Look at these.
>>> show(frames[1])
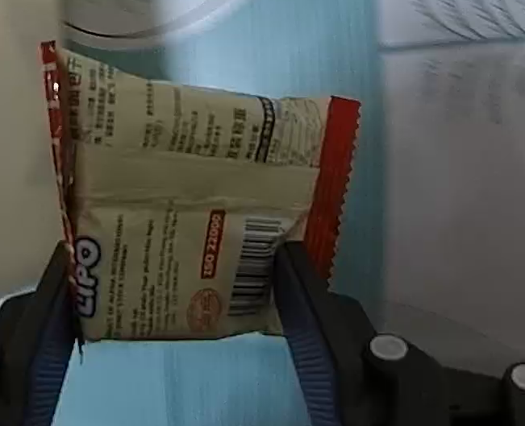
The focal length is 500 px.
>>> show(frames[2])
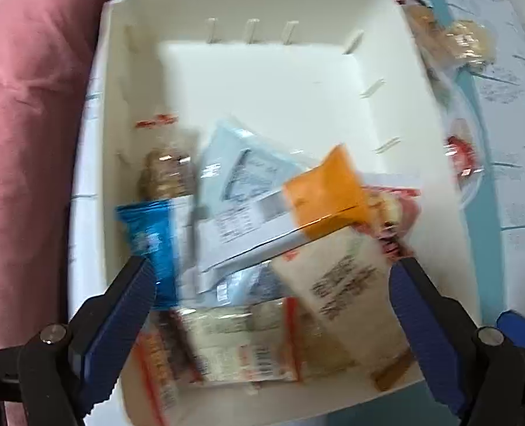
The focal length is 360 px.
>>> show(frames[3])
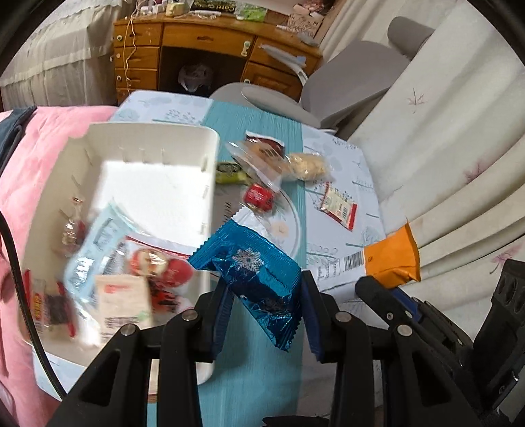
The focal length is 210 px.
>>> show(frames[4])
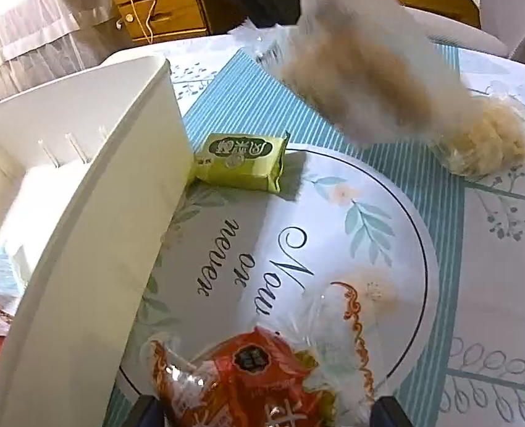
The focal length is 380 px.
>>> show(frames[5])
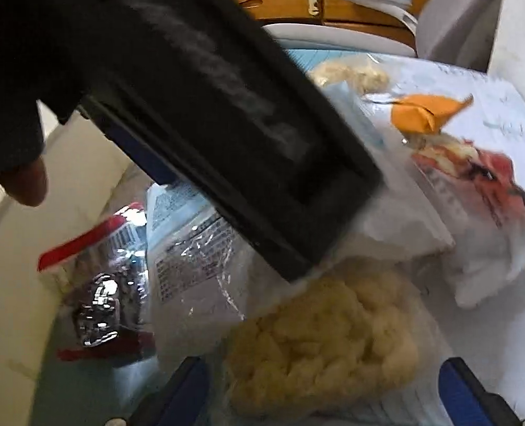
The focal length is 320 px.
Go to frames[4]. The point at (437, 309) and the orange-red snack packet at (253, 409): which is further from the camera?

The point at (437, 309) lies farther out.

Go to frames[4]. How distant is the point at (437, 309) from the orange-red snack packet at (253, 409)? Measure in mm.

I'd say 125 mm.

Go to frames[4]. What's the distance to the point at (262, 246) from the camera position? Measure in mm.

Maybe 219 mm.

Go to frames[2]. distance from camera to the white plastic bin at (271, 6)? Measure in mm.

It's roughly 271 mm from the lens.

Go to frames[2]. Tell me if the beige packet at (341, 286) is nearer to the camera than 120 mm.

Nope

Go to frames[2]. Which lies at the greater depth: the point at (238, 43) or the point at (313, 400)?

My answer is the point at (238, 43).

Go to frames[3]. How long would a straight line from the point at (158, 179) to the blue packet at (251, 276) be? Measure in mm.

I get 273 mm.

